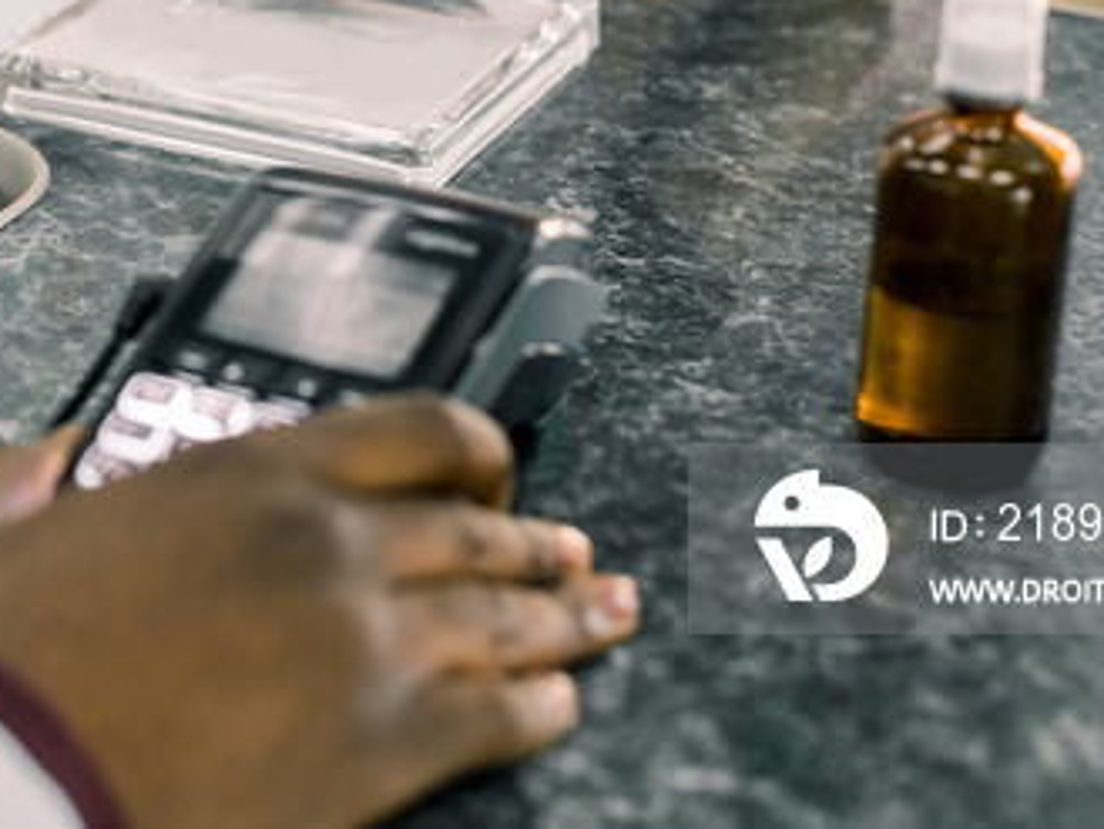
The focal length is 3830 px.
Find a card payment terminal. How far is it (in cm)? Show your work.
Position in the image: (340, 320)
Edges: (72, 401), (588, 266)
Size in pixels = sqrt((588 - 72)^2 + (401 - 266)^2) = 533 px
Real size ≈ 15.1 cm
Distance = focal length * real size / size in pixels = 3830 * 15.1 / 533 = 108.5 cm
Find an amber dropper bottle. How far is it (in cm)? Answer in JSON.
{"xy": [974, 233], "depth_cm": 107.1}
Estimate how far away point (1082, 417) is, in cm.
114.0
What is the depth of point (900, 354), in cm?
110.7
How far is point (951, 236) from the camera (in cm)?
107.5
